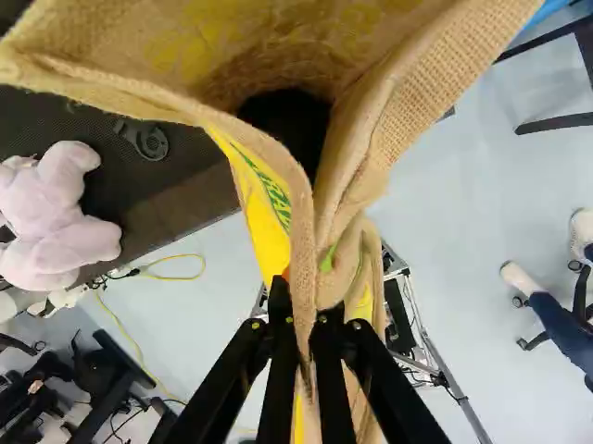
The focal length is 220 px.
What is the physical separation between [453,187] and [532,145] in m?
0.412

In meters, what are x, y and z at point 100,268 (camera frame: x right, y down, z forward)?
(-0.547, 0.102, 0.587)

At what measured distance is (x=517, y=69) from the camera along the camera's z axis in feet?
3.112

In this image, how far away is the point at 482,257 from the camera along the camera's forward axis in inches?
49.11

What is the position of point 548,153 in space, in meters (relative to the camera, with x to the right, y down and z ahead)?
(1.224, -0.389, 1.059)

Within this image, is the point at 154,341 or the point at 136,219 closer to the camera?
the point at 136,219

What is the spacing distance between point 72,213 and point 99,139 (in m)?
0.167

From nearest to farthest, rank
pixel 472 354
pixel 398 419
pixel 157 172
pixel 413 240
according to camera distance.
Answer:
pixel 398 419 → pixel 157 172 → pixel 413 240 → pixel 472 354

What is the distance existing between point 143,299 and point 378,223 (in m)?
1.484

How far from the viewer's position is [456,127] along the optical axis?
1.036 metres

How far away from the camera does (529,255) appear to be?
4.067 ft

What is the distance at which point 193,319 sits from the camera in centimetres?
141.2

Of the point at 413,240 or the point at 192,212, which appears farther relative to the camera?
the point at 413,240

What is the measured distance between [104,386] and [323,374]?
2.033 metres

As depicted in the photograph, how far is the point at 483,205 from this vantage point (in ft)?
3.782

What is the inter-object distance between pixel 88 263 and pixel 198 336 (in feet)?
3.986

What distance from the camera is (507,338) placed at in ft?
4.660

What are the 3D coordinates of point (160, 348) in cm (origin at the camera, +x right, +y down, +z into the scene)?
(-97.6, 80.2, 149.4)

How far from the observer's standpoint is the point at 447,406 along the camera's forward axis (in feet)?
5.082

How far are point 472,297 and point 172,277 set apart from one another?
1809 mm

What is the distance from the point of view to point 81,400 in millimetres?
1731

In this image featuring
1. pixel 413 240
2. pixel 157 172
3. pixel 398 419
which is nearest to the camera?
pixel 398 419

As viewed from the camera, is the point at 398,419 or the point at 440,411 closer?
the point at 398,419
